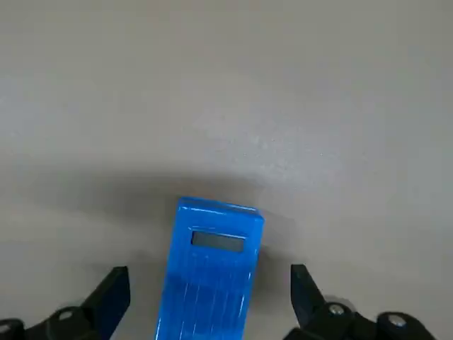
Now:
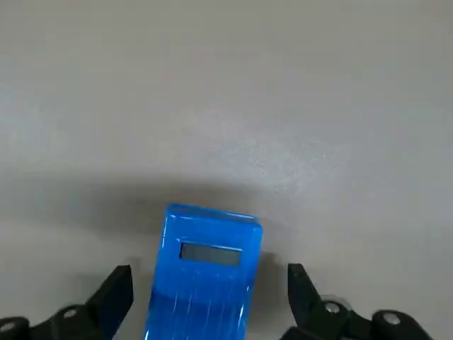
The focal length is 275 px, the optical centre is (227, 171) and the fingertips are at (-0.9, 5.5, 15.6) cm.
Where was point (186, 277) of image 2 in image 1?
[196, 262]
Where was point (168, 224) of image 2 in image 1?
[179, 215]
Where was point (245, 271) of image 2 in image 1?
[248, 257]
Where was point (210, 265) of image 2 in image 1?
[217, 251]
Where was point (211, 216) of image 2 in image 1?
[218, 208]
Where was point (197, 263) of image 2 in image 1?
[206, 249]
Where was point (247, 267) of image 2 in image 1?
[249, 254]
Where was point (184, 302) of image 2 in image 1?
[194, 285]
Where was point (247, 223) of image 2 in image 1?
[250, 214]
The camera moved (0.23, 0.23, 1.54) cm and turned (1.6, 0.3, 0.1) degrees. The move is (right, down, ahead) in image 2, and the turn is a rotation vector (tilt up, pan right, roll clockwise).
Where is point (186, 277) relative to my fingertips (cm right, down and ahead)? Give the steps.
Same point in image 1: (196, 262)
Lens distortion: small
Without the rotation = (196, 262) rotated by (-1.6, -0.3, -0.1) degrees = (194, 271)
Disparity in x = 194 - 186 = 8 px, too small to triangulate
Depth ~ 13.7 cm
Right of the camera = (x - centre x) * depth / focal length = (186 - 227) * 13.7 / 275 = -2.0 cm
Down from the camera = (y - centre y) * depth / focal length = (277 - 171) * 13.7 / 275 = 5.3 cm
From the fingertips = (right, down, depth) - fingertips = (-2.0, 5.3, 13.7) - (-0.9, 5.5, 15.6) = (-1.1, -0.2, -1.9) cm
If I closed now, would that point be between the fingertips? yes
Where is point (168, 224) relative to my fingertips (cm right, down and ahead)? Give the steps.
Same point in image 1: (179, 215)
Lens distortion: small
Without the rotation = (179, 215) rotated by (-1.6, -0.3, -0.1) degrees = (177, 223)
Disparity in x = 177 - 168 = 9 px, too small to triangulate
Depth ~ 13.8 cm
Right of the camera = (x - centre x) * depth / focal length = (168 - 227) * 13.8 / 275 = -3.0 cm
Down from the camera = (y - centre y) * depth / focal length = (224 - 171) * 13.8 / 275 = 2.7 cm
From the fingertips = (right, down, depth) - fingertips = (-3.0, 2.7, 13.8) - (-0.9, 5.5, 15.6) = (-2.1, -2.8, -1.8) cm
If I closed now, would that point be between the fingertips? no
